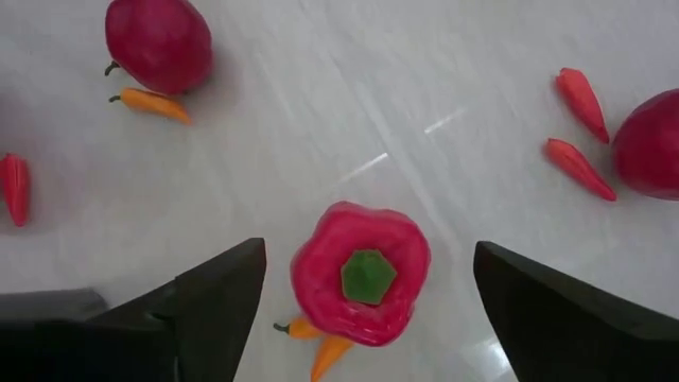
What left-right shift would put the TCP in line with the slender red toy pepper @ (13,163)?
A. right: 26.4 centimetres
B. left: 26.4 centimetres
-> B
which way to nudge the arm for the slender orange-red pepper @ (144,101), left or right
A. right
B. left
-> B
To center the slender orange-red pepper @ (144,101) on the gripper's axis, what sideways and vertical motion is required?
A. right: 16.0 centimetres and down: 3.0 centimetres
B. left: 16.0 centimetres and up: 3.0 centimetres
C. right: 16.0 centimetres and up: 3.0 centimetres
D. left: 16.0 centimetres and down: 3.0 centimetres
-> B
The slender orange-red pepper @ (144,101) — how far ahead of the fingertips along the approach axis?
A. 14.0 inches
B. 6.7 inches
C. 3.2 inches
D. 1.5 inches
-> B
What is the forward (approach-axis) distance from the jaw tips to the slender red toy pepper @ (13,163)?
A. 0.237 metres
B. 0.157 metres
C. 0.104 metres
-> B
